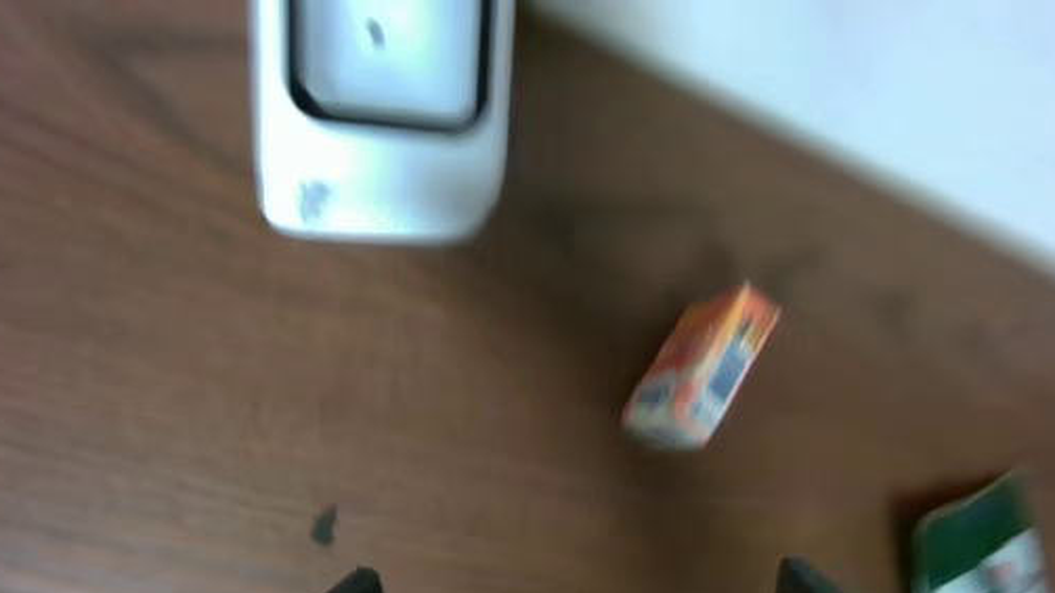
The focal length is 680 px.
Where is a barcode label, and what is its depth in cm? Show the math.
Pixel: (735, 357)
Opposite edges: (715, 399), (742, 345)
Span in pixels = √((742 - 715)² + (399 - 345)²) = 60 px
Real span ≈ 2.9 cm
Depth = focal length × real span / span in pixels = 680 × 2.9 / 60 = 32.9 cm
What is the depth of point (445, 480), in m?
0.307
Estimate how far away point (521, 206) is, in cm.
33.4
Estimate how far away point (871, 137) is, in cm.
39.5
